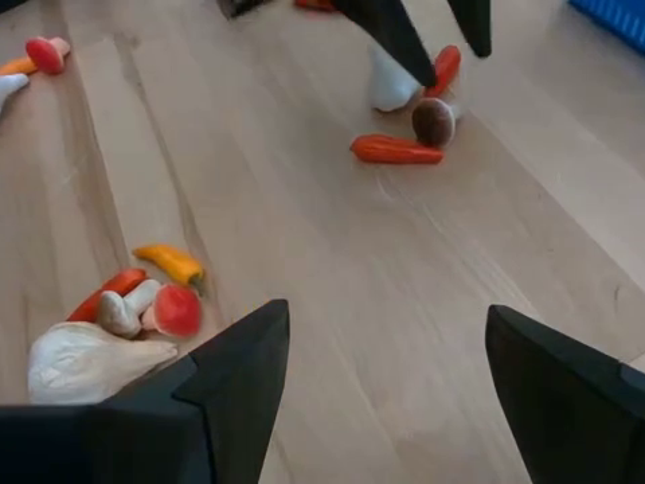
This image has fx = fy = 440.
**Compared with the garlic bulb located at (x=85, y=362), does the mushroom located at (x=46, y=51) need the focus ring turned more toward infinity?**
yes

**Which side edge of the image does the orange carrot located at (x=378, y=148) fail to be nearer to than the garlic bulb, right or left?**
left

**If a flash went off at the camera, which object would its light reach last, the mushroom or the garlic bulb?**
the mushroom

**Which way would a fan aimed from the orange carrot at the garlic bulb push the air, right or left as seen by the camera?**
left

